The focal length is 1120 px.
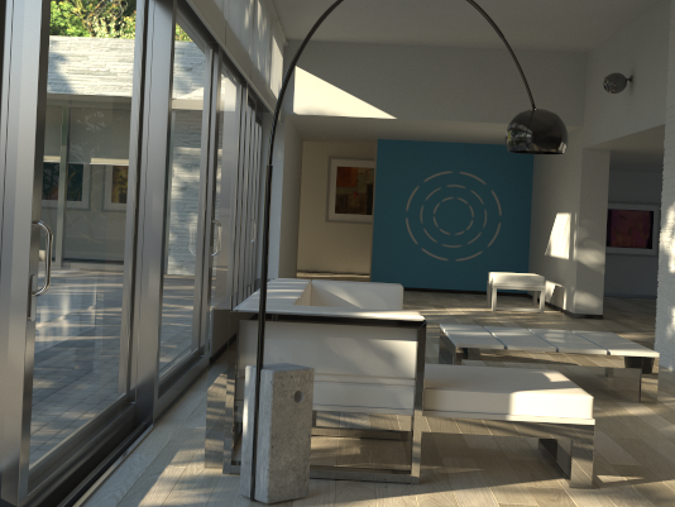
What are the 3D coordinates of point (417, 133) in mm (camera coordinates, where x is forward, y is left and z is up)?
(14938, -1071, 1605)

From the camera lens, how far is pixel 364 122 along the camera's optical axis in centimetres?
1355

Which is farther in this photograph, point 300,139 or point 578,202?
point 300,139

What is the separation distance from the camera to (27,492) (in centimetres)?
355

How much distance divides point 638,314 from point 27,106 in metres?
11.7

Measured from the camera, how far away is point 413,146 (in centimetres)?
1634

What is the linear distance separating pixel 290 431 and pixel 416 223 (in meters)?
12.4

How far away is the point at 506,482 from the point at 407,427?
46cm

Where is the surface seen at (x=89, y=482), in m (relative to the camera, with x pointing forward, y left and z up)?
(4.18, 0.92, -0.85)

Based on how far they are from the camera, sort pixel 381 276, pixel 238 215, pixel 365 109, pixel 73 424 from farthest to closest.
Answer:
1. pixel 381 276
2. pixel 365 109
3. pixel 238 215
4. pixel 73 424

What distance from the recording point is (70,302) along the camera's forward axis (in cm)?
413

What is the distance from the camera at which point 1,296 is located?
11.3 ft

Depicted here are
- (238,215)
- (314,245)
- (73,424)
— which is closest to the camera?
(73,424)

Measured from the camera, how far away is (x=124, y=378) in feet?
17.2

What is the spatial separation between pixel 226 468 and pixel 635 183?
14.0 metres

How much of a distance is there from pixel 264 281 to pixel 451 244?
12.5m

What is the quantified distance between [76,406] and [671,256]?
220 inches

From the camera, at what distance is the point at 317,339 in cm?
449

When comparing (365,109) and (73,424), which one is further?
(365,109)

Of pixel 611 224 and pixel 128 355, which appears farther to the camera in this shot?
pixel 611 224

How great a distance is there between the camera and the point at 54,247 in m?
3.88

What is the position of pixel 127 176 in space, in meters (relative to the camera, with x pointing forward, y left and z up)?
(5.05, 0.95, 0.35)

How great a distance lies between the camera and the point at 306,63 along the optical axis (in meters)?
12.9
